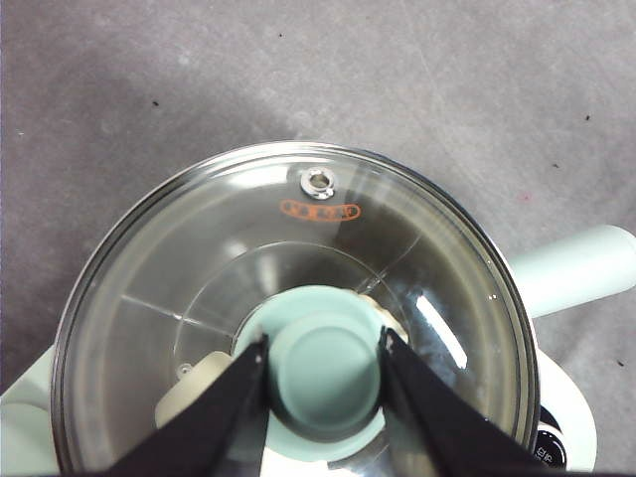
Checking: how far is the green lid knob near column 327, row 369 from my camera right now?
10.7 cm
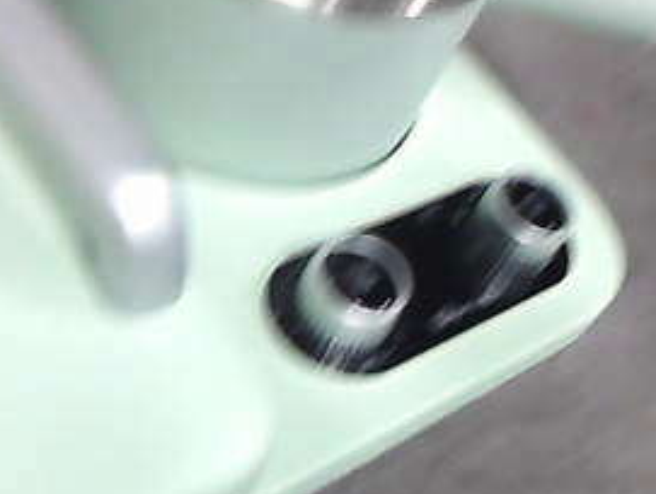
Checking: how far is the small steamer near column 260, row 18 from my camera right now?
31.4 cm
